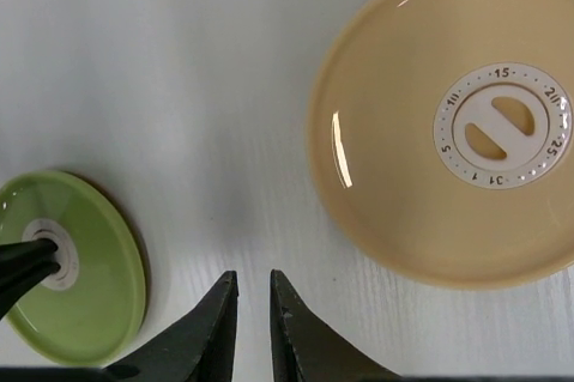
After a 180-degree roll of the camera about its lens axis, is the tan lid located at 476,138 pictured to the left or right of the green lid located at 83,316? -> Left.
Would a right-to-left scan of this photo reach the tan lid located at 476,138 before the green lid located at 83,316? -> Yes.
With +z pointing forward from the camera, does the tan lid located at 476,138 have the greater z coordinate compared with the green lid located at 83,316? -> No.
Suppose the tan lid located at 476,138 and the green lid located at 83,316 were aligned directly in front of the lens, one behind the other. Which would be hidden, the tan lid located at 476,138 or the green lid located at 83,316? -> The green lid.
